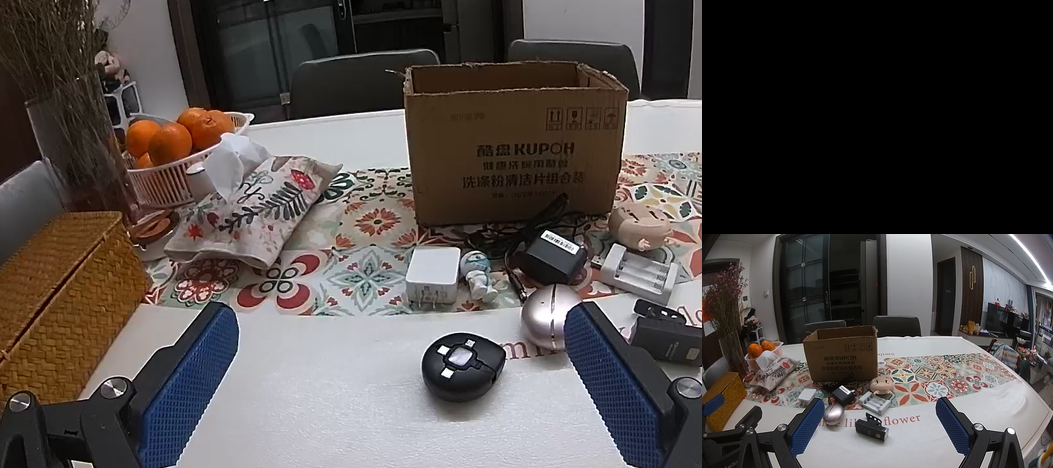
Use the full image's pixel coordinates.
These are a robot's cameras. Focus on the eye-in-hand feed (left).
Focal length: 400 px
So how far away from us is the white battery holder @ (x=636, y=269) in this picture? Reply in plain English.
Roughly 12.7 in from the viewpoint.
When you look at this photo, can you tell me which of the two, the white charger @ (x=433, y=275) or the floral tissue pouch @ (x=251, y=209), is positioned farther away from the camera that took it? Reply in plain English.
The floral tissue pouch is farther.
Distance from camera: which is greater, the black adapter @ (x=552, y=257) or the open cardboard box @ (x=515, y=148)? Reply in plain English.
The open cardboard box, by depth.
